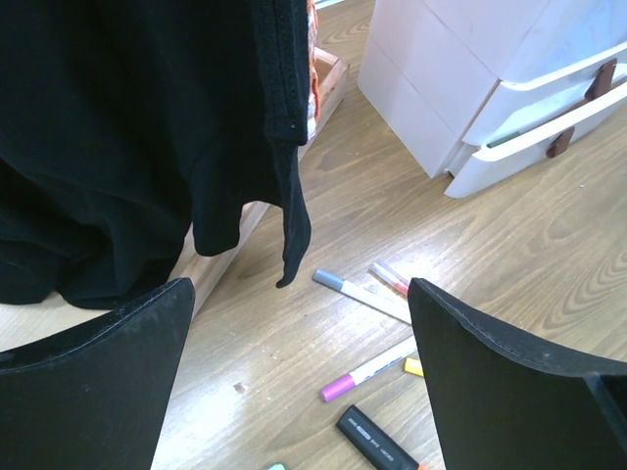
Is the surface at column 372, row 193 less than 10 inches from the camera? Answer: no
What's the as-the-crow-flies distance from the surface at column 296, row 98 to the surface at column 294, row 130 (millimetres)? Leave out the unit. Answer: 11
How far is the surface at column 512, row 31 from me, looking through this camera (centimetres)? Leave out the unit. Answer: 28.1
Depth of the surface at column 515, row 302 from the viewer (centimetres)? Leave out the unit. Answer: 39.9
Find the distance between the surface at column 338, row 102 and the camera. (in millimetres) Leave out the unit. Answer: 475
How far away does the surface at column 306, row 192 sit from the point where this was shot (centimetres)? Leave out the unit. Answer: 43.0
